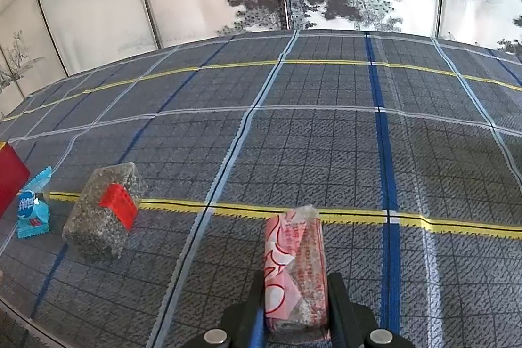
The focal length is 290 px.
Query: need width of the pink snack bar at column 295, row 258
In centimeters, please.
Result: 2.2
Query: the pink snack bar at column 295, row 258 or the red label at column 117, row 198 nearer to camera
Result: pink snack bar
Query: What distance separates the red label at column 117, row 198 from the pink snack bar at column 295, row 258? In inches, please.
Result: 4.6
